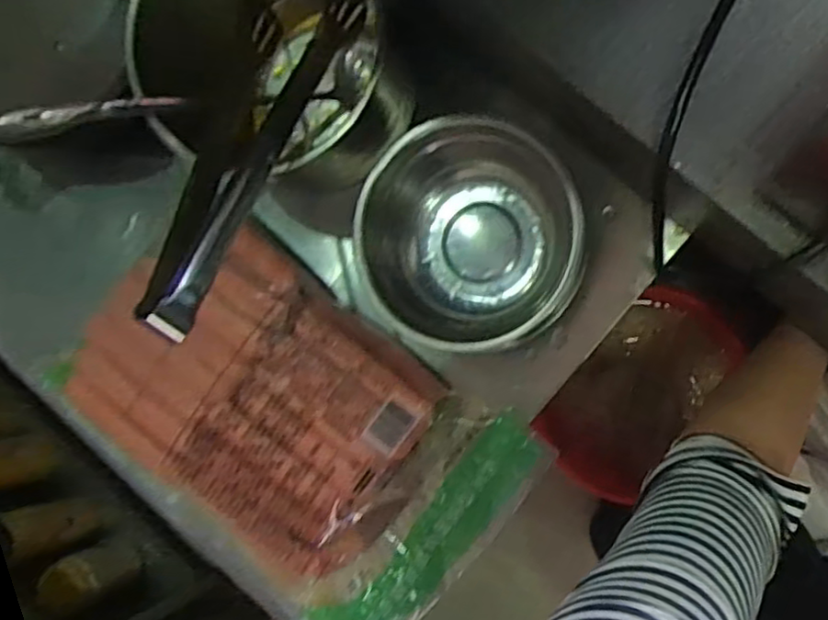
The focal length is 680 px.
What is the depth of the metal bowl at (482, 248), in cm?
50.3
